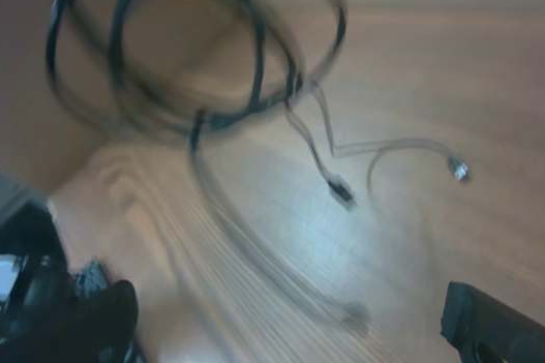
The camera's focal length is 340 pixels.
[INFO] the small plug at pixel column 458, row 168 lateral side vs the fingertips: Right
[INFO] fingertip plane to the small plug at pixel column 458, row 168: 313 millimeters
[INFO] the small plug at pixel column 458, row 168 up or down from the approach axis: Down
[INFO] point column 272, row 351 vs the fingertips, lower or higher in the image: Lower
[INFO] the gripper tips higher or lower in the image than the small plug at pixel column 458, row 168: Lower
